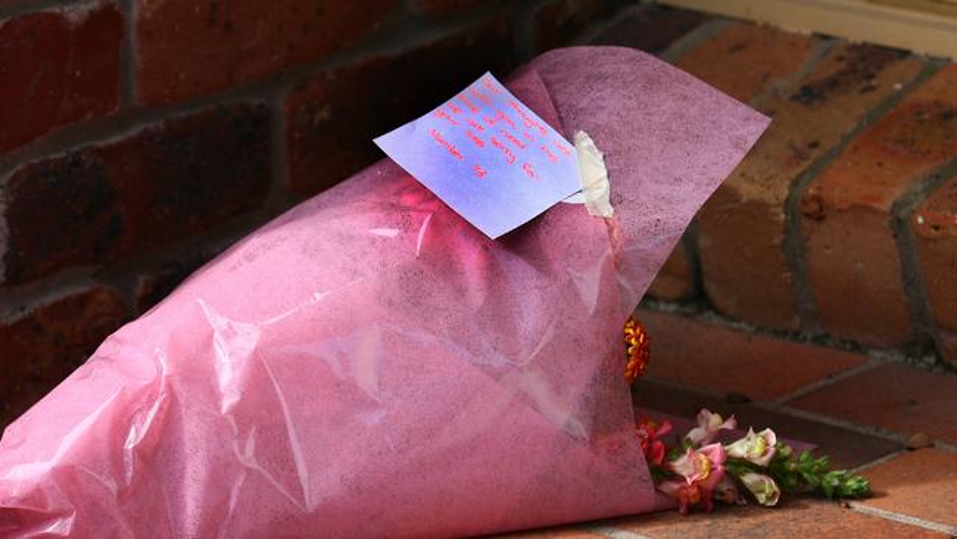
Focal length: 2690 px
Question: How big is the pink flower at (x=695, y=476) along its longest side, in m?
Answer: 0.039

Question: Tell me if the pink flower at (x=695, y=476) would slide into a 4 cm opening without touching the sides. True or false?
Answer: True

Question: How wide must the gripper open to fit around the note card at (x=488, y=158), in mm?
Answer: 76

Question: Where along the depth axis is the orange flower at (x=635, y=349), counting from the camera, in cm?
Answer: 149.8

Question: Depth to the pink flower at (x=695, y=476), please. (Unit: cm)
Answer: 148.7

